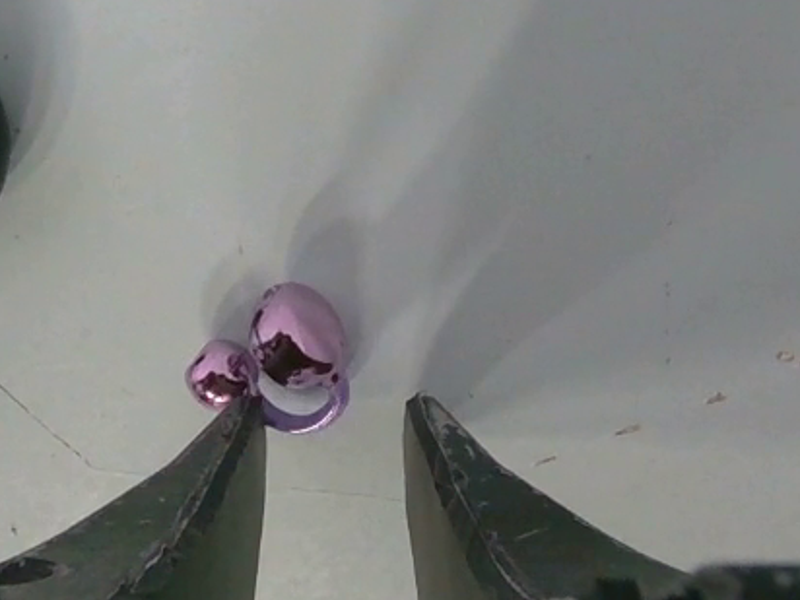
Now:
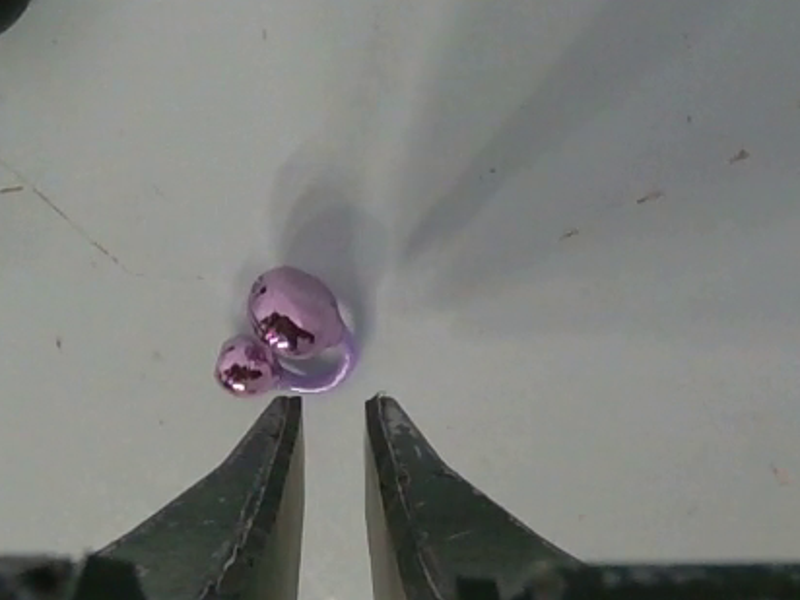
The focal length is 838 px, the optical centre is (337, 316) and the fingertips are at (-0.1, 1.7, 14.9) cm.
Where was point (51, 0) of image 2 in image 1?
[16, 199]
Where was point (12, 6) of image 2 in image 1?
out of view
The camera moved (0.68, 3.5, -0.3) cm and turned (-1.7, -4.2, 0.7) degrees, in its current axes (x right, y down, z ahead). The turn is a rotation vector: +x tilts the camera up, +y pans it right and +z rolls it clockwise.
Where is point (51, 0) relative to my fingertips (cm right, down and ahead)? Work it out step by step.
In image 1: (16, 199)
Lens distortion: small
With the camera's turn undone = (16, 199) rotated by (1.7, 4.2, -0.7) degrees = (82, 180)
Disparity in y = 180 - 0 = 180 px
Pixels from centre = 180 - 316 = -136 px
Depth = (focal length * move down - pixels from centre * move ahead) / disparity = (838 * 3.5 - (-136) * (-0.3)) / 180 = (2933 - 40.8) / 180 = 2892.2 / 180 = 16.1 cm
Right of the camera = (x - centre x) * depth / focal length = (51 - 337) * 16.1 / 838 = -5.5 cm
Down from the camera = (y - centre y) * depth / focal length = (0 - 316) * 16.1 / 838 = -6.1 cm
Offset = (right, down, depth) - fingertips = (-5.5, -6.1, 16.1) - (-0.1, 1.7, 14.9) = (-5.4, -7.8, 1.2) cm
Would the fingertips close on that exact spot? no
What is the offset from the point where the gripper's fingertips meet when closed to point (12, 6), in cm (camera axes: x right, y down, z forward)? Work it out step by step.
In image 1: out of view, so can't triangulate
Depth by eye ~ 15.1 cm
Right of the camera = (x - centre x) * depth / focal length = (12 - 337) * 15.1 / 838 = -5.9 cm
Down from the camera = (y - centre y) * depth / focal length = (6 - 316) * 15.1 / 838 = -5.6 cm
Offset = (right, down, depth) - fingertips = (-5.9, -5.6, 15.1) - (-0.1, 1.7, 14.9) = (-5.8, -7.3, 0.2) cm
Would the fingertips close on that exact spot? no
